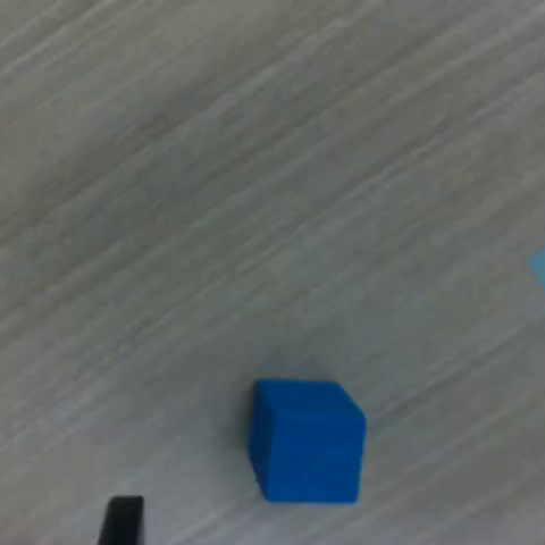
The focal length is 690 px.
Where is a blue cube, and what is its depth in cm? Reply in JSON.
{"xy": [308, 426], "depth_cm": 18.1}
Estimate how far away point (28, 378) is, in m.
0.200
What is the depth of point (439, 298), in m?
0.205
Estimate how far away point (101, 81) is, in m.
0.185
